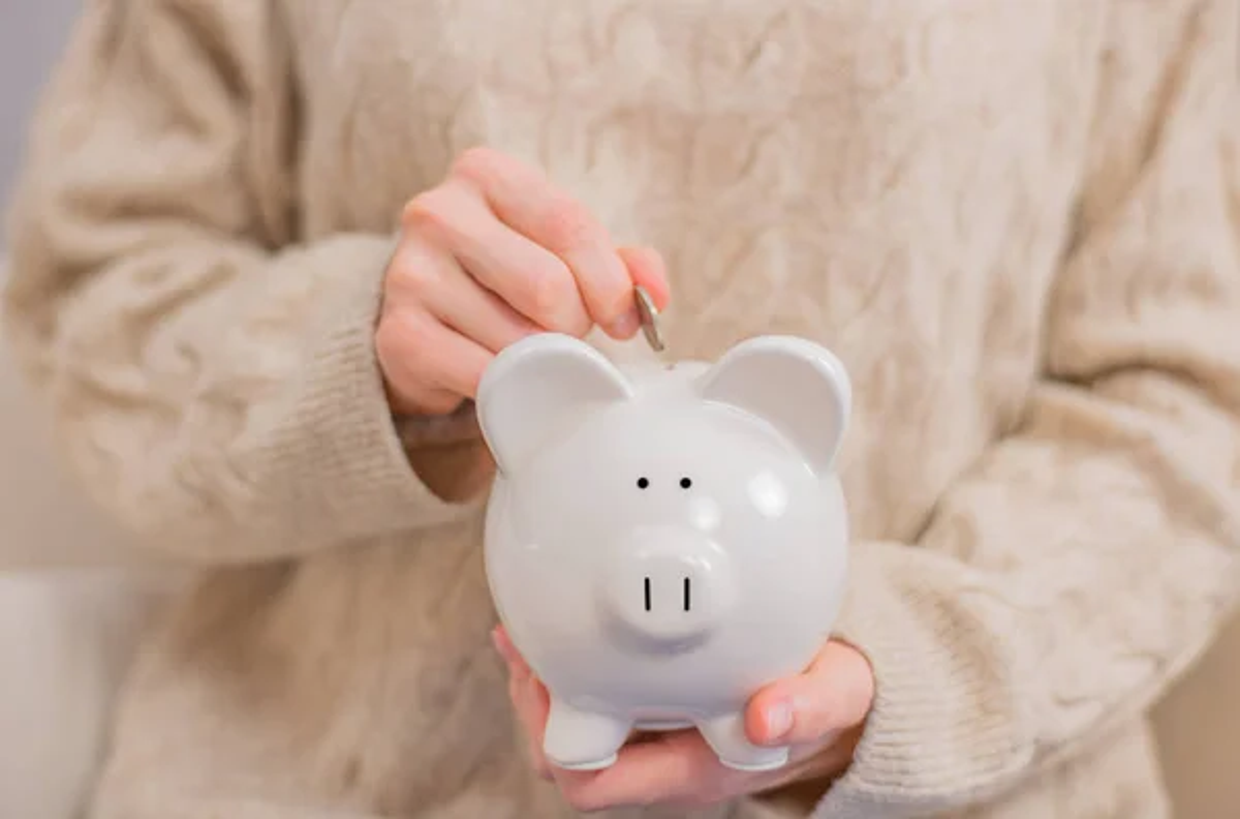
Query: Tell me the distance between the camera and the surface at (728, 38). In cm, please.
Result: 74.9 cm.
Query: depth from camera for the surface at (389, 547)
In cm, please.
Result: 83.2 cm.
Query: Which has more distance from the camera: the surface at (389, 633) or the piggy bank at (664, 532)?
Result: The surface at (389, 633).
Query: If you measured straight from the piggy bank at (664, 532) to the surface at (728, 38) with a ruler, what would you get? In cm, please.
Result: 26.5 cm.
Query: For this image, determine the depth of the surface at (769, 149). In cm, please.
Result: 76.0 cm.
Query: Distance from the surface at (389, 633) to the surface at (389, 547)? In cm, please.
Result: 3.7 cm.
